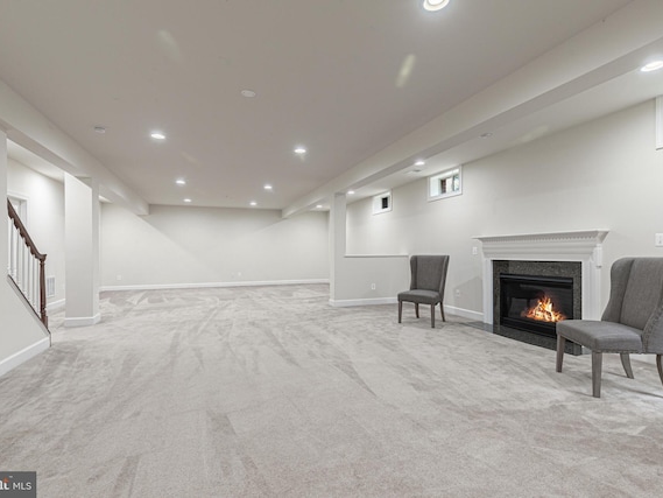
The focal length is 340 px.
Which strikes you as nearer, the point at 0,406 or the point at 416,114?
the point at 0,406

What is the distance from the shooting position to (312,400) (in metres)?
2.46

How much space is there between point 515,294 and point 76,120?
5.98 metres

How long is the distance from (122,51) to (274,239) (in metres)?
8.76

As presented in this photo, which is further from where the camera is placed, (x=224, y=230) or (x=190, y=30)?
(x=224, y=230)

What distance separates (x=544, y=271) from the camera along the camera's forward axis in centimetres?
448

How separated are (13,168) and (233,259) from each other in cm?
592

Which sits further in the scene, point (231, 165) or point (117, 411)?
point (231, 165)

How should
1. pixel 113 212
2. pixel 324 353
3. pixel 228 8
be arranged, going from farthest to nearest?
pixel 113 212
pixel 324 353
pixel 228 8

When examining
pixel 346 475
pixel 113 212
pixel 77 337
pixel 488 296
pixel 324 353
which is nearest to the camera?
pixel 346 475

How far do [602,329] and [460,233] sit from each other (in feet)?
11.0

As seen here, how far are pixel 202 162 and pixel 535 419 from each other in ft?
17.6

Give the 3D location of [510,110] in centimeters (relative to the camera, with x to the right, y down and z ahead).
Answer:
(149, -115, 285)

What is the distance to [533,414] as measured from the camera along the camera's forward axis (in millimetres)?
2242

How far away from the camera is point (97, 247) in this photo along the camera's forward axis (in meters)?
5.31

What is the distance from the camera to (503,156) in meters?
5.03

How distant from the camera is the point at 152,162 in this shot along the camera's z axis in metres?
5.45

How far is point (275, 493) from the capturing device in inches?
58.9

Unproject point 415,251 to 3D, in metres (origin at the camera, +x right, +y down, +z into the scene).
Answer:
(1.74, 0.05, 7.11)

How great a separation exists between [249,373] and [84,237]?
12.4 feet

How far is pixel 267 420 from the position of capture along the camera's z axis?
2.17 m

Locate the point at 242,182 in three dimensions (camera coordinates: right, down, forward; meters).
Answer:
(-1.83, -1.37, 7.03)

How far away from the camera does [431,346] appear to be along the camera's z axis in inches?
151
